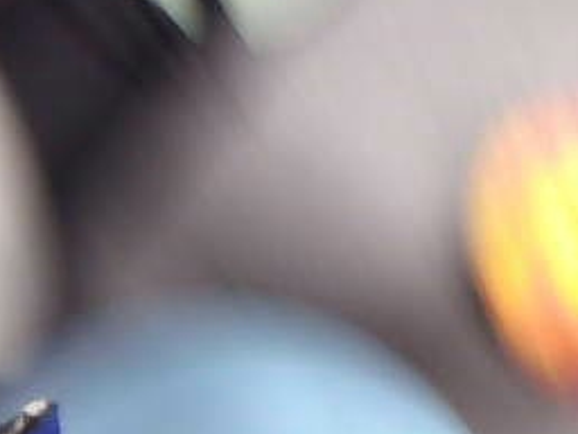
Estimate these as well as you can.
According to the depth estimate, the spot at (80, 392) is 36.7 cm from the camera.
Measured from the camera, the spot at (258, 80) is 40.9 cm away.
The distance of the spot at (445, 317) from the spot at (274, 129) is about 10.4 cm.
